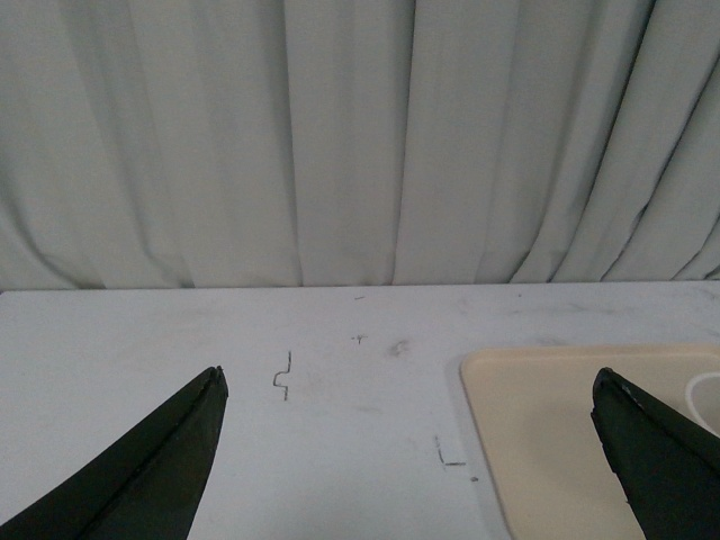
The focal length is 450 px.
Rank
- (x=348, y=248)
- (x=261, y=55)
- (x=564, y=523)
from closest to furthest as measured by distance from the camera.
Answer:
(x=564, y=523) < (x=261, y=55) < (x=348, y=248)

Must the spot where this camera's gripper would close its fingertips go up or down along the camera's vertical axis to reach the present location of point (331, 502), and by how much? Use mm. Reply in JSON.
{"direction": "down", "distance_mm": 152}

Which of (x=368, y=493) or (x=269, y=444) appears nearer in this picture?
(x=368, y=493)

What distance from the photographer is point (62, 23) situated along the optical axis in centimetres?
40.3

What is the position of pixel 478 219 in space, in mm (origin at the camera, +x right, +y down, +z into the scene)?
(145, -69, 547)

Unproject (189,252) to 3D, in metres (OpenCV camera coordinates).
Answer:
(-0.212, -0.030, 0.558)

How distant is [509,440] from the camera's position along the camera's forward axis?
0.39m

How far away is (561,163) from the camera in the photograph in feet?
1.66

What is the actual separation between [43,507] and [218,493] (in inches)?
12.77

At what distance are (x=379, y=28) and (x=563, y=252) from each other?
1.185 feet

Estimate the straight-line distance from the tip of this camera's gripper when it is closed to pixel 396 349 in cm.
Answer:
40.2

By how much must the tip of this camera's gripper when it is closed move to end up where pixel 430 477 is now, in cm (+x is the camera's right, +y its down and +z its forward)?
(4.8, 14.1, 26.0)

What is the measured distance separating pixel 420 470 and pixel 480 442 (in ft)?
0.20

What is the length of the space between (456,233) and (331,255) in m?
0.16

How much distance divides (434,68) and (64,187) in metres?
0.42

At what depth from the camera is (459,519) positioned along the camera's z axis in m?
0.33

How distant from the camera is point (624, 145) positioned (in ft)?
1.60

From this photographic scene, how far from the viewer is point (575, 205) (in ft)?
1.78

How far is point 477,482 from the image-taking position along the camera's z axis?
358 millimetres

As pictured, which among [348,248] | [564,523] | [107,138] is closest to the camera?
[564,523]

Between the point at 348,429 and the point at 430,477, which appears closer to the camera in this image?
the point at 430,477

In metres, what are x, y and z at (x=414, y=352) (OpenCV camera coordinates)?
(0.060, 0.083, 0.493)

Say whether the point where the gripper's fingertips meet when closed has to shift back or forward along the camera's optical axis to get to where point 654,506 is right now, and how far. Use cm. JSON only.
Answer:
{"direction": "back", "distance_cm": 2.0}

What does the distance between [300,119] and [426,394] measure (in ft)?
1.00

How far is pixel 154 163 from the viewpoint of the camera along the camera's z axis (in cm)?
49.0

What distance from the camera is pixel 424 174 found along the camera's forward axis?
503 mm
